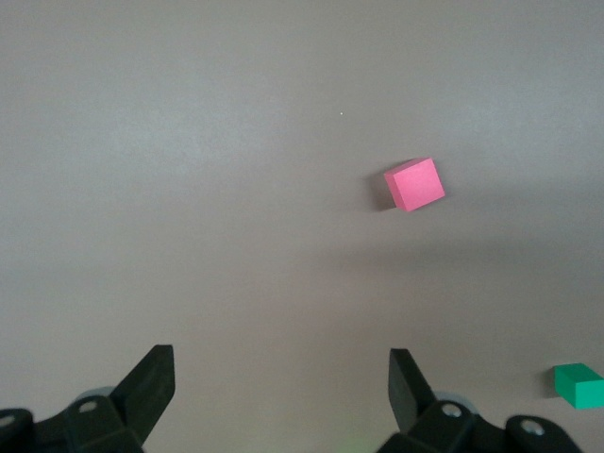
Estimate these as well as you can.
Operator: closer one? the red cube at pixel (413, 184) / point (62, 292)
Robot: The red cube at pixel (413, 184)
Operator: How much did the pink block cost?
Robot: The photo can't tell me what the pink block cost.
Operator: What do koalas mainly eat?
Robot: Eucalyptus leaves
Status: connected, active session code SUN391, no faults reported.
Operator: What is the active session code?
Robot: The active session code is SUN391.
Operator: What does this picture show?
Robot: A pink cube and a green cube lie on a plain grey surface, with two black gripper fingers at the bottom edge.
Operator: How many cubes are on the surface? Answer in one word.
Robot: Two
